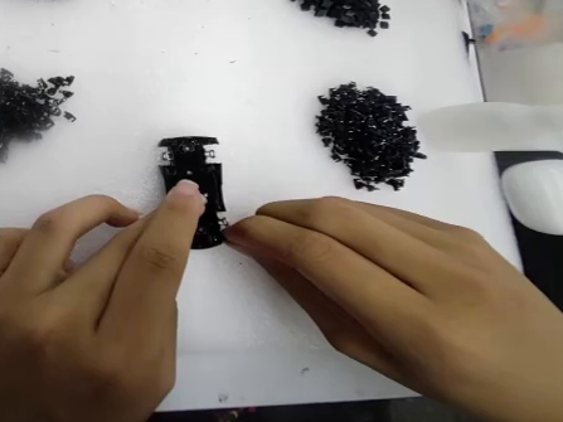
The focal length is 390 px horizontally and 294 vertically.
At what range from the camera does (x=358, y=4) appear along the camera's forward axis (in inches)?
10.48

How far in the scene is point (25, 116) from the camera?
148mm

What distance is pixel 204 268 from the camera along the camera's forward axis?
214 millimetres

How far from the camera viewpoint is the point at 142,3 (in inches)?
7.34

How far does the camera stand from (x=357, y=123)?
0.258 m

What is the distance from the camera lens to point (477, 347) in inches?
6.99

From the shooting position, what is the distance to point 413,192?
290mm

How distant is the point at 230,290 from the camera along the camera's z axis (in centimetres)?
22.3

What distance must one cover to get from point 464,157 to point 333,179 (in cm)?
9.9

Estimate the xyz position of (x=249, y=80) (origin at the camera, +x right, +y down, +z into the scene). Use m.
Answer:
(-0.010, -0.093, 0.228)

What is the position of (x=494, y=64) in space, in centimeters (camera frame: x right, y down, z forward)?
(14.7, -14.4, 36.5)

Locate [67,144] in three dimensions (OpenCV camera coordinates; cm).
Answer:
(-9.0, -3.4, 16.7)

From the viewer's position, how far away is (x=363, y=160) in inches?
10.55
